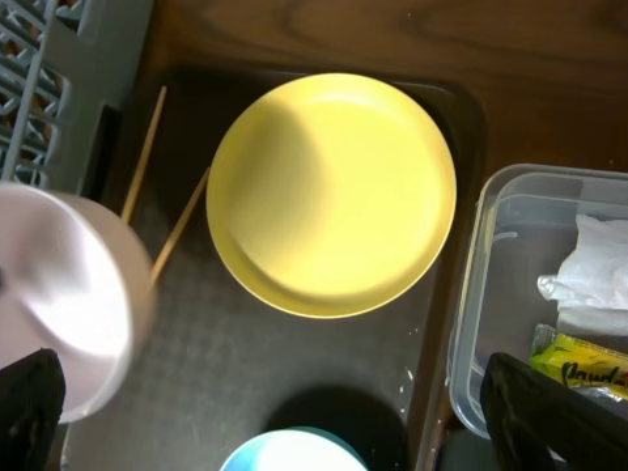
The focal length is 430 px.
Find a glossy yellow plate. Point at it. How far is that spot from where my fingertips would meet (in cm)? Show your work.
Where the fingertips would meet: at (266, 390), depth ≈ 9.5 cm
Glossy yellow plate: at (332, 187), depth ≈ 33.5 cm
Ahead = object depth − fingertip depth = 33.5 − 9.5 = 24.0 cm
Right of the fingertips ≈ 5.2 cm
Down from the fingertips ≈ -7.1 cm
Total distance = √(ahead² + right² + down²) = √(24.0² + 5.2² + (-7.1)²) = 25.6 cm
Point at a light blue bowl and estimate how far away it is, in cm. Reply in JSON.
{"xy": [295, 449], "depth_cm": 30.3}
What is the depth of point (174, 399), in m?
0.349
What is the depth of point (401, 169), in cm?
32.2
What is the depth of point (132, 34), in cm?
39.4
